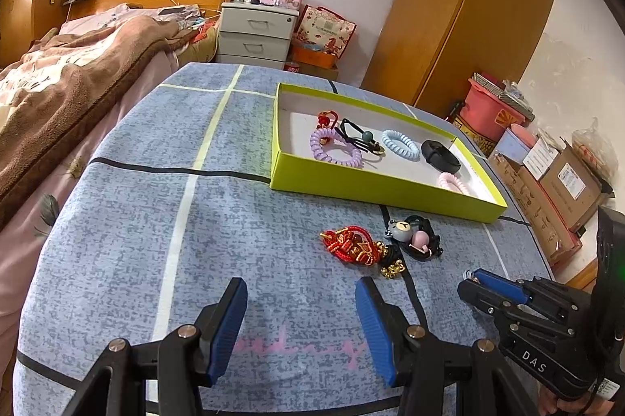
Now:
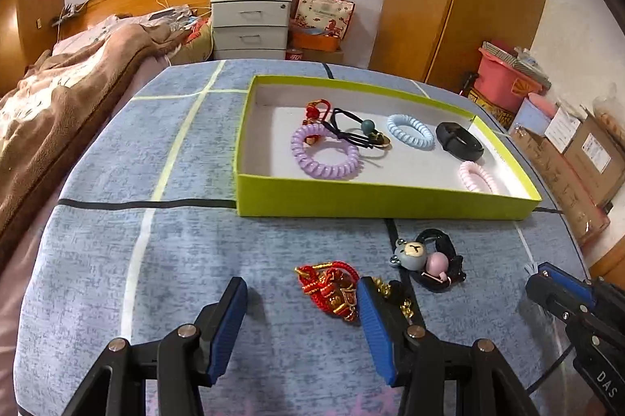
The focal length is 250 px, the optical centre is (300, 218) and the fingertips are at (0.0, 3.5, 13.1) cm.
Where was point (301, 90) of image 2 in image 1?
[314, 101]
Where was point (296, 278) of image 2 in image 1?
[318, 236]
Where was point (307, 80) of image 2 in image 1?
[319, 93]
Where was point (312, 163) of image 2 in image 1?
[327, 157]
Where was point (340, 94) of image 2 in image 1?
[344, 108]
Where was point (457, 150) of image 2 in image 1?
[438, 163]
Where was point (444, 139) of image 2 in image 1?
[428, 154]
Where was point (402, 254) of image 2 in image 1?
[394, 229]
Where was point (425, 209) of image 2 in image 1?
[411, 201]
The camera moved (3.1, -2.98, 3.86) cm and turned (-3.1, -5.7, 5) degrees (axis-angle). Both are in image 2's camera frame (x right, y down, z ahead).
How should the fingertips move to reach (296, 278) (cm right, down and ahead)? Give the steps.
Same point in image 1: (318, 236)
Lens distortion: small
With the camera's turn undone = (318, 236) rotated by (3.1, 5.7, -5) degrees = (344, 220)
Disparity in y = 220 - 278 = -58 px
Pixels from centre = 220 - 218 = 2 px
Depth = (focal length × move down - pixels from centre × move ahead) / disparity = (250 × (-2.98) - 2 × 3.86) / (-58) = (-745 - 7.72) / (-58) = -752.72 / (-58) = 13.0 cm
Right of the camera = (x - centre x) × depth / focal length = (296 - 300) × 13.0 / 250 = -0.2 cm
Down from the camera = (y - centre y) × depth / focal length = (278 - 218) × 13.0 / 250 = 3.1 cm
From the fingertips = (right, down, depth) - fingertips = (-0.2, 3.1, 13.0) - (0.0, 3.5, 13.1) = (-0.2, -0.4, -0.1) cm
Between the fingers? yes
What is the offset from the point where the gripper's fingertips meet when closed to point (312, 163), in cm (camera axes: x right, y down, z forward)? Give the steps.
Same point in image 1: (327, 157)
Lens distortion: small
With the camera's turn undone = (327, 157) rotated by (3.1, 5.7, -5) degrees = (347, 138)
Disparity in x = 347 - 312 = 35 px
Pixels from centre = 347 - 300 = 47 px
Depth = (focal length × move right - pixels from centre × move ahead) / disparity = (250 × 3.1 - 47 × 3.86) / 35 = (775 - 181.42) / 35 = 593.58 / 35 = 17.0 cm
Right of the camera = (x - centre x) × depth / focal length = (312 - 300) × 17.0 / 250 = 0.8 cm
Down from the camera = (y - centre y) × depth / focal length = (163 - 218) × 17.0 / 250 = -3.7 cm
From the fingertips = (right, down, depth) - fingertips = (0.8, -3.7, 17.0) - (0.0, 3.5, 13.1) = (0.8, -7.2, 3.9) cm
Between the fingers? no
